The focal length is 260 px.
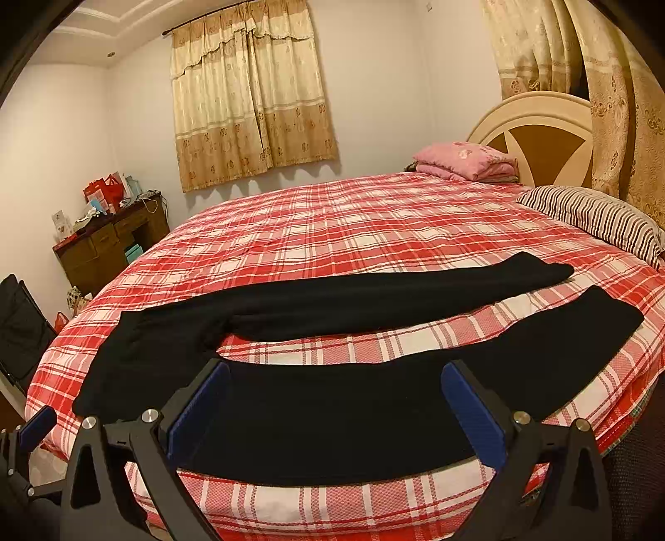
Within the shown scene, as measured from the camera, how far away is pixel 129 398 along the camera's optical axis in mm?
218

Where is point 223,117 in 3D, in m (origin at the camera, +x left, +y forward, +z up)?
(1.015, 1.807, 1.516)

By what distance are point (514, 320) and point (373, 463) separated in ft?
0.81

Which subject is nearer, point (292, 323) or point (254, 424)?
point (254, 424)

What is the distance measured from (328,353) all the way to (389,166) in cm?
228.8

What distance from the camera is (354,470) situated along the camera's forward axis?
173mm

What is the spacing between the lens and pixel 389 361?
27.4cm

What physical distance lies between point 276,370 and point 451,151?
4.723 ft

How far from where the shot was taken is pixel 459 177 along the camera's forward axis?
1117 mm

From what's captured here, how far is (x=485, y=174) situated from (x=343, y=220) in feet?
2.90

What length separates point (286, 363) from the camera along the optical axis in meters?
0.30

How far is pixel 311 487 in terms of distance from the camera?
16.5 cm

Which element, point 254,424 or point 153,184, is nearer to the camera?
point 254,424

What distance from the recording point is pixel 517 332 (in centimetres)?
25.2

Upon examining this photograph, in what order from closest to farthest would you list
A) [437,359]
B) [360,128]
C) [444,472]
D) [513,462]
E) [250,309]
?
[513,462] → [444,472] → [437,359] → [250,309] → [360,128]

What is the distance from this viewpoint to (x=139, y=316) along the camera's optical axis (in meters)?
0.38

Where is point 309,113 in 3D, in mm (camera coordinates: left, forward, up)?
(227, 1907, 1519)

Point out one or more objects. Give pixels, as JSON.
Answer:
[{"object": "striped pillow", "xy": [594, 217]}, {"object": "headboard", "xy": [536, 137]}]
